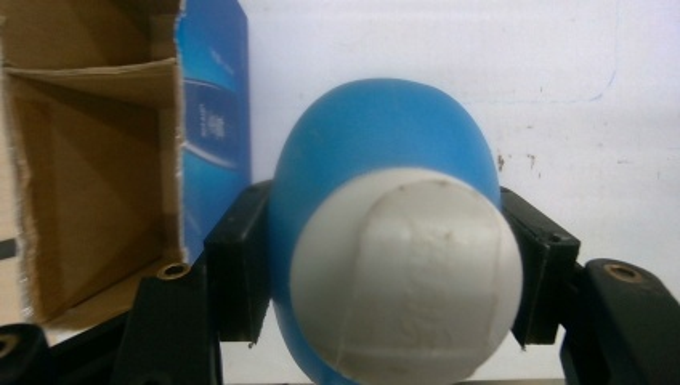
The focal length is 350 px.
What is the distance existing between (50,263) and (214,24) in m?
0.190

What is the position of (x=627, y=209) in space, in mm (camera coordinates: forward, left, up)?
(363, -303, -17)

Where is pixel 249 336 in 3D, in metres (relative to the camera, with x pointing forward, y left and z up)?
(0.078, 0.020, -0.032)

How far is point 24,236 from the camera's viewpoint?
0.201 meters

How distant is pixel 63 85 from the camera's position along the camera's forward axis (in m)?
0.223

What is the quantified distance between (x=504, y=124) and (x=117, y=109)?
0.359m

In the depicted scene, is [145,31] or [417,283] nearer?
[417,283]

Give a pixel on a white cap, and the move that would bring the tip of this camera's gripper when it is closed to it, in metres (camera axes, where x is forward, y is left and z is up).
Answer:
(404, 267), offset (-0.054, -0.002, -0.005)

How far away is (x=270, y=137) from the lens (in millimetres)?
355

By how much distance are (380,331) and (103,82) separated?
24.3cm

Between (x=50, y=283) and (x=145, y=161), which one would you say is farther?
(x=145, y=161)

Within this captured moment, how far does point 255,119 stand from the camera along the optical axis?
0.354 metres

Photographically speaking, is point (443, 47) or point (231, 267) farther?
point (443, 47)

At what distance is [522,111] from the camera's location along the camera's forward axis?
355 mm

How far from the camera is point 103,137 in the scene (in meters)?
0.267

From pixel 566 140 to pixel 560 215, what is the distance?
0.079 meters

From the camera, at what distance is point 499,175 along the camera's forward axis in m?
0.360

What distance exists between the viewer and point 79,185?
0.792 feet
